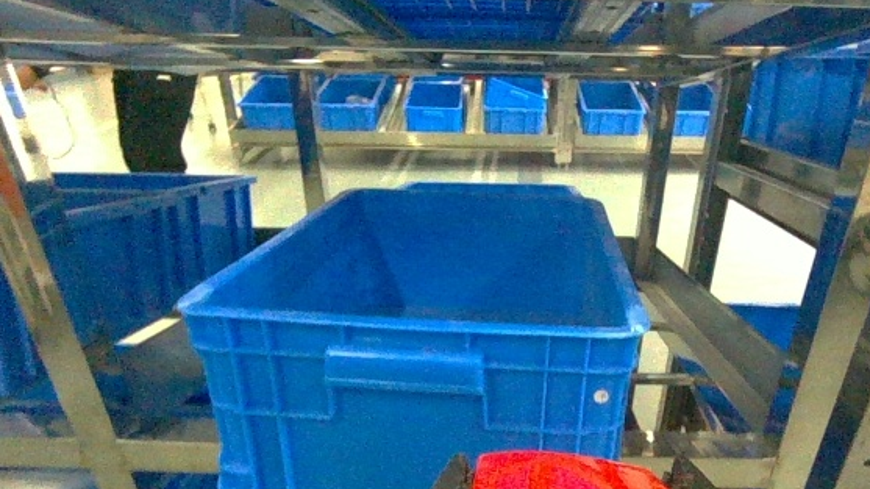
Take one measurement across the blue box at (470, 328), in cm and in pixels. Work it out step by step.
Real size ~ 32.4 cm
Edges: (209, 387), (636, 292)
Size in the image = sqrt((636 - 209)**2 + (387 - 292)**2) = 437 px
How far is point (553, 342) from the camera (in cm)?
41.6
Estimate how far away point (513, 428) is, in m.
0.445
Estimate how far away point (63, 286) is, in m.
0.533
